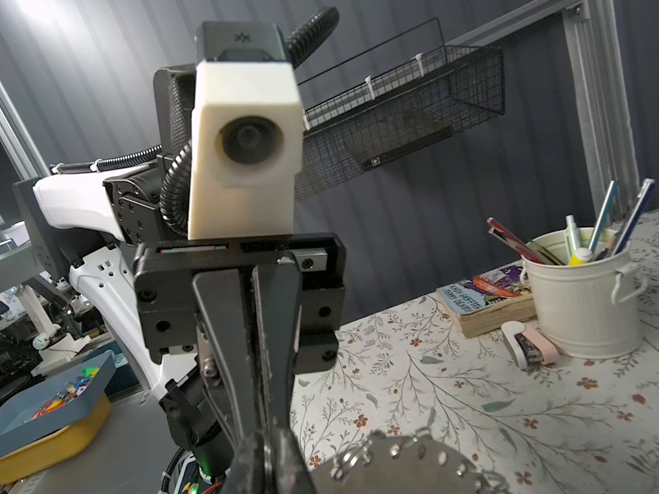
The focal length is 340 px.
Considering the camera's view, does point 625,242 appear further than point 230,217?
Yes

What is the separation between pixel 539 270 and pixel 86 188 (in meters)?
0.513

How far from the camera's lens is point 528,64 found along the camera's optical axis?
691mm

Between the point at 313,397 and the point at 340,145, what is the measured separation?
422mm

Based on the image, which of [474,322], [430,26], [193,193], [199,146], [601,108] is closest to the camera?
[199,146]

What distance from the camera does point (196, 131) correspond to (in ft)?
0.325

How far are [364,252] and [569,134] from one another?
0.427 metres

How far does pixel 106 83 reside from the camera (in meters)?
0.588

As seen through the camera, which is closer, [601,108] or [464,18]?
[464,18]

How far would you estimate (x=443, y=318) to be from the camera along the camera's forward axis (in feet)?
1.992

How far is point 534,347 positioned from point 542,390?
0.162 ft

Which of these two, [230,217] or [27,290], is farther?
[27,290]

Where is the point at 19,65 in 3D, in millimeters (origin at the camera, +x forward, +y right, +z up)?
(558, -591, 326)

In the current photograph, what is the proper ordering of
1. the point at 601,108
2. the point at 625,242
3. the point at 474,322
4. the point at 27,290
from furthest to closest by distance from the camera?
1. the point at 27,290
2. the point at 601,108
3. the point at 474,322
4. the point at 625,242

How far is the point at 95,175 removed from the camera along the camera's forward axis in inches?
13.05

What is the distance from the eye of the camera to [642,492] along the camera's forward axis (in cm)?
31.9

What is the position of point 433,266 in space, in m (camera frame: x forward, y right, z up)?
(0.764, 0.208, -0.039)

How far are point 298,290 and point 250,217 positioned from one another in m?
0.038

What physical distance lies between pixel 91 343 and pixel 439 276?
1.163 metres

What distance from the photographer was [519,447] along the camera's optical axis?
37.7cm

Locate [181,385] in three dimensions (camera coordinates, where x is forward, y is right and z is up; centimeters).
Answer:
(38.9, -18.3, -15.9)

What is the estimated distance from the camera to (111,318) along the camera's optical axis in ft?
1.298

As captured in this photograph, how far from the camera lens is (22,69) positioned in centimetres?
56.0
